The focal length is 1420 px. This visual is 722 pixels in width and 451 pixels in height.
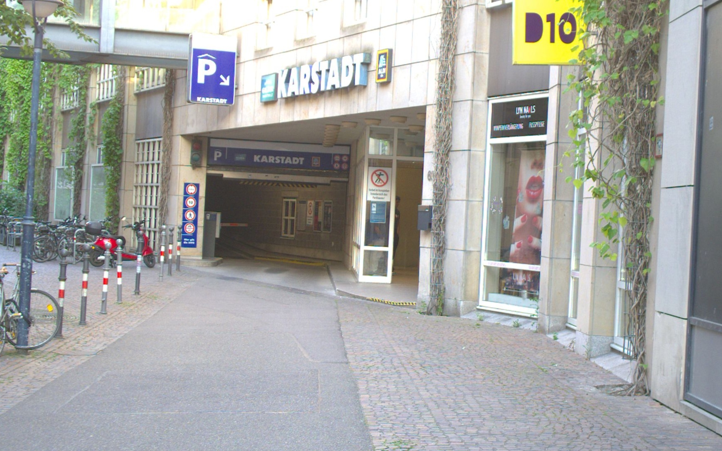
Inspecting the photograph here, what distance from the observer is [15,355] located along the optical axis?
1489 cm

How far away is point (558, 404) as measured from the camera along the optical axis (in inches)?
454

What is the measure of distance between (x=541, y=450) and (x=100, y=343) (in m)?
8.95

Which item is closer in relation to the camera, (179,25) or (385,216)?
(385,216)

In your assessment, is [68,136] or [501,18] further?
[68,136]

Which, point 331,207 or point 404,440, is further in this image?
point 331,207

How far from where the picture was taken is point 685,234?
36.8 ft

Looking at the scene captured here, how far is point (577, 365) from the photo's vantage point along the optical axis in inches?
584

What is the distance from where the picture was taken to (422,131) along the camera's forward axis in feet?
91.0

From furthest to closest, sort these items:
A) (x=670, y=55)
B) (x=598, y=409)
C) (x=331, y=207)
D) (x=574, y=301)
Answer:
(x=331, y=207), (x=574, y=301), (x=670, y=55), (x=598, y=409)

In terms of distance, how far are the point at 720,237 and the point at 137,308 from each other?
518 inches

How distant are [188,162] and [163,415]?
993 inches

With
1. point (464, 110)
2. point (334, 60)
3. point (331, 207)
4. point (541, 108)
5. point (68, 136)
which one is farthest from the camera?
point (68, 136)

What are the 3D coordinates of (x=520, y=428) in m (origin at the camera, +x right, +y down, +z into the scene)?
(1.14, 1.45, 10.16)

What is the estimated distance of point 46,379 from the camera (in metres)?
13.3

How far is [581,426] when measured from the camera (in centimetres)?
1034

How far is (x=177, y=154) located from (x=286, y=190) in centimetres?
801

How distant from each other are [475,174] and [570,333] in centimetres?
380

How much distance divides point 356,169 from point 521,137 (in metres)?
15.4

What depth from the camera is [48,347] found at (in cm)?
1555

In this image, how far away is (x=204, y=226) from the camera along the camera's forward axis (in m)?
35.5

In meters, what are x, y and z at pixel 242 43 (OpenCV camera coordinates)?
(-2.59, -3.97, 31.07)

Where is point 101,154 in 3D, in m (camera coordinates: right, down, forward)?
(-8.20, -2.22, 44.79)
